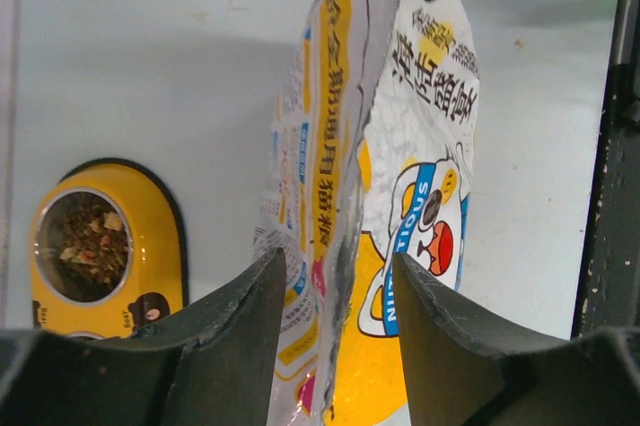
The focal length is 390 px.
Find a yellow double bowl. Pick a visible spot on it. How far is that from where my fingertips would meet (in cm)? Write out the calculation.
Where the fingertips would meet: pixel (334, 258), depth ≈ 14.9 cm
Yellow double bowl: pixel (149, 294), depth ≈ 43.7 cm
Forward = object depth − fingertip depth = 43.7 − 14.9 = 28.8 cm
Right of the fingertips ≈ -21.6 cm
Down from the fingertips ≈ 7.6 cm
Distance = √(forward² + right² + down²) = √(28.8² + (-21.6)² + 7.6²) = 36.8 cm
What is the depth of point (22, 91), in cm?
51.5
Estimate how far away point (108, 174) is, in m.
0.457
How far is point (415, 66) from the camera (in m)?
0.186
